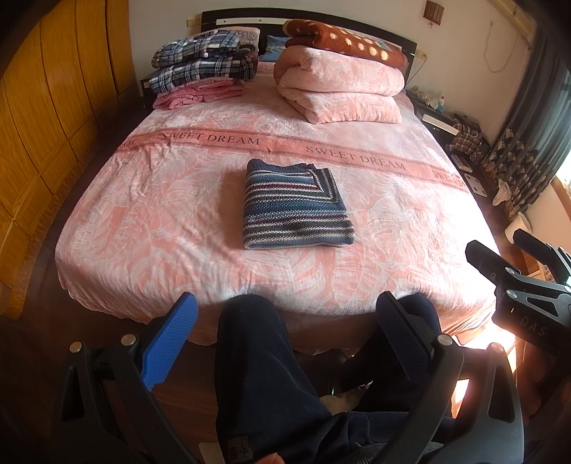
Quick one: depth of the surface at (435,255)? A rough figure will do.
22 inches
the depth at the folded striped knit sweater at (296,205)? A rough figure will do.
20 inches
Camera distance of the plush pink bedspread at (160,221)? A rough figure will do.
20 inches
distance camera the surface at (104,245)
A rough figure will do.
18 inches
I'd like to know the distance between the folded striped knit sweater at (296,205) and the plush pink bedspread at (160,221). A rough figure will do.
14 inches
